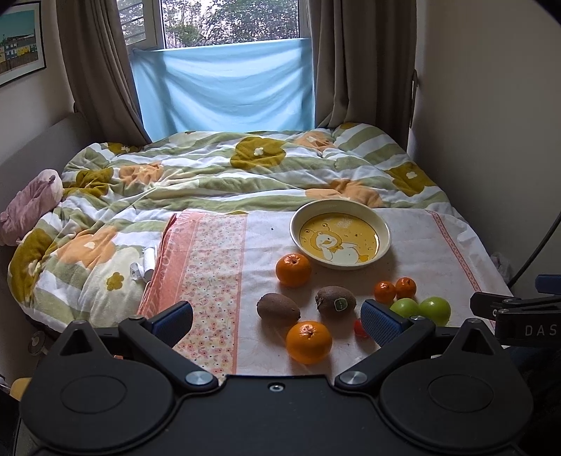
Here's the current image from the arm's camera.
Would you say pixel [209, 110] or pixel [301, 278] is farther from the camera?
A) pixel [209, 110] B) pixel [301, 278]
=> A
Camera distance of pixel [404, 299]?
A) 35.9 cm B) 60.9 cm C) 103.2 cm D) 175.0 cm
=> A
Pixel [456, 143] is how far from the camera?
A) 99.1 cm B) 375.8 cm C) 731.8 cm D) 193.0 cm
=> A
distance camera pixel [189, 290]
A) 180.6 cm B) 89.3 cm C) 44.2 cm
=> C
Pick the farther one: pixel [193, 139] or pixel [227, 199].
A) pixel [193, 139] B) pixel [227, 199]
=> A
Next, the distance between pixel [404, 299] and pixel [189, 290].
A) 35.9 cm B) 18.9 cm C) 9.9 cm
=> A
Can you estimate how far pixel [209, 110] is from pixel [456, 143]?
A) 376.7 cm B) 147.4 cm C) 235.6 cm
=> B
